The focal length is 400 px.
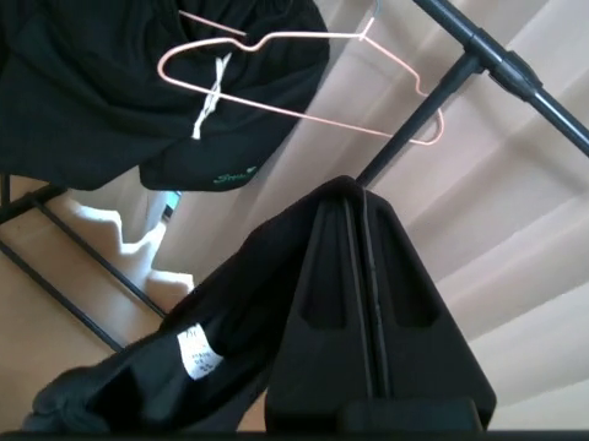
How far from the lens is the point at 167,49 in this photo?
57.3 cm

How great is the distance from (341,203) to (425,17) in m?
0.64

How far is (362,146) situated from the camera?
2.628 feet

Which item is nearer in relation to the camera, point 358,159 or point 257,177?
point 358,159

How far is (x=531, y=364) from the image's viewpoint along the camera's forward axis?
2.638 ft

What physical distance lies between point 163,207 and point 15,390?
0.59 meters

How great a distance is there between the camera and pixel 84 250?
1.32 metres

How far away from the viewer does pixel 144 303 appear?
1311 mm

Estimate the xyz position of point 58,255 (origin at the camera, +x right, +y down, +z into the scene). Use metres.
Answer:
(-0.717, 0.108, 1.278)

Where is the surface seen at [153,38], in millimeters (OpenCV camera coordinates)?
(-187, -245, 554)

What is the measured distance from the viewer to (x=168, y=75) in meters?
0.61

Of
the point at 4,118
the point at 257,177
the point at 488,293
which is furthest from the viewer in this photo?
the point at 257,177

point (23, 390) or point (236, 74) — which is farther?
point (23, 390)

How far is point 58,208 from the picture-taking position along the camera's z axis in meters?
1.36

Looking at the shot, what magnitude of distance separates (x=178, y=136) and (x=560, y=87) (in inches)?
24.65

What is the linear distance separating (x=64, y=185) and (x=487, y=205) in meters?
0.76

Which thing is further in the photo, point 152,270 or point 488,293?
point 152,270

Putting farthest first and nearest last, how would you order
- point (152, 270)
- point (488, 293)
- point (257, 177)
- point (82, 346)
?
1. point (152, 270)
2. point (82, 346)
3. point (257, 177)
4. point (488, 293)

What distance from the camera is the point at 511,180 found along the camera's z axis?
2.184 ft

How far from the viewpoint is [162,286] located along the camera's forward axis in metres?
1.37

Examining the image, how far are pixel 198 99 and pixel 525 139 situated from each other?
1.793 ft

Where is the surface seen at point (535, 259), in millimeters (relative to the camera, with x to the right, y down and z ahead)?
(443, 71, 701)

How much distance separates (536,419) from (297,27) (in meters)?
0.96
